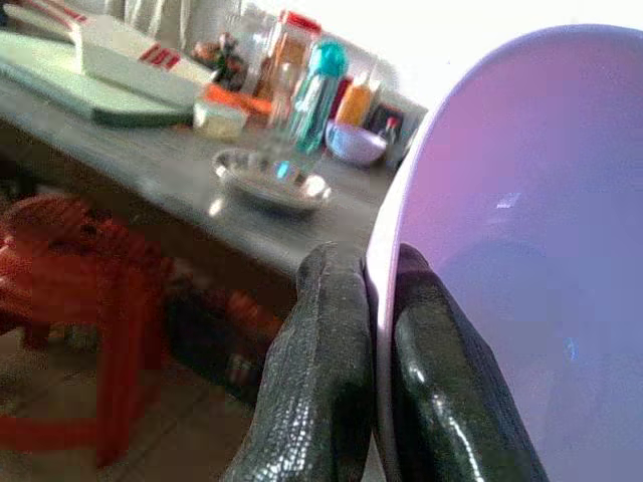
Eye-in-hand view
In this photo, of the spot at pixel (x=624, y=264) and the spot at pixel (x=454, y=22), the more distant one is the spot at pixel (x=454, y=22).
Between the spot at pixel (x=337, y=235) and the spot at pixel (x=555, y=414), the one more in the foreground is the spot at pixel (x=555, y=414).
In the real scene, the spot at pixel (x=603, y=417) and the spot at pixel (x=624, y=264) are separated by 5.3 centimetres, point to point.
The picture puts the spot at pixel (x=371, y=253) at a depth of 7.7 centimetres.
Measured point to point, the spot at pixel (x=337, y=235) and the spot at pixel (x=454, y=22) are 70.4 centimetres apart.
